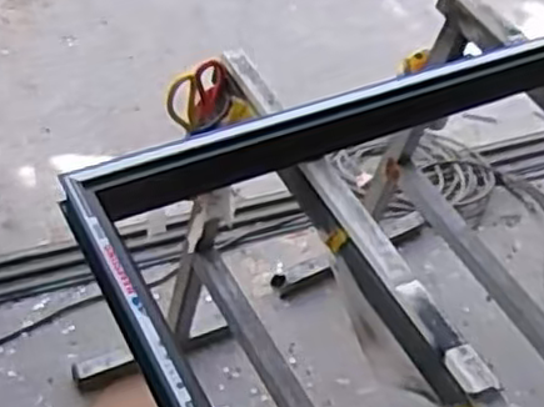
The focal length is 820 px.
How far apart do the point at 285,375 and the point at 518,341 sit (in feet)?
2.231

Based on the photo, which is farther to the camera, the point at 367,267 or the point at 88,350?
the point at 88,350

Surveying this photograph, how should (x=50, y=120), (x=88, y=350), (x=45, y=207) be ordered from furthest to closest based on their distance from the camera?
(x=50, y=120) > (x=45, y=207) > (x=88, y=350)

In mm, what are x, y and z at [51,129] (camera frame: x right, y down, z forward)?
(-550, -186, 1999)

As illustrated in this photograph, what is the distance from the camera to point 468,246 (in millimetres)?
1517

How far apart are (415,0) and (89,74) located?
3.321 ft

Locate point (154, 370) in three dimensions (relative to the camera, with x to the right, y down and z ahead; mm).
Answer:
(-111, 157, 769)

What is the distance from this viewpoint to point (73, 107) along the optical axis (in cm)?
202.2

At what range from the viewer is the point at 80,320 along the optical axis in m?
1.609

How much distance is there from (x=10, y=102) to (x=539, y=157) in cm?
133.6

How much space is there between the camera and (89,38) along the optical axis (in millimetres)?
2180

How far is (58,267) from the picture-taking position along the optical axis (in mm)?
1702

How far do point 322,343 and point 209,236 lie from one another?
1.436 feet

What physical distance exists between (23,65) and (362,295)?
1406mm

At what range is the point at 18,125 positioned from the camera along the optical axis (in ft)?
6.494

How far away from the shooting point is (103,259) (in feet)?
2.747

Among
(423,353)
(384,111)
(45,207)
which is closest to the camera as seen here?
(423,353)

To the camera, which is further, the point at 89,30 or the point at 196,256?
the point at 89,30

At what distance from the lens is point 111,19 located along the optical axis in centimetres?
222.2

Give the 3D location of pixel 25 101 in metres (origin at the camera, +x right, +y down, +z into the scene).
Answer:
(-0.621, -0.257, 2.007)

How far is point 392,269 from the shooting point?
97.1cm

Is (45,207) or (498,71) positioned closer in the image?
(498,71)

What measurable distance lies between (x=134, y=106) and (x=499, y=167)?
3.043 feet
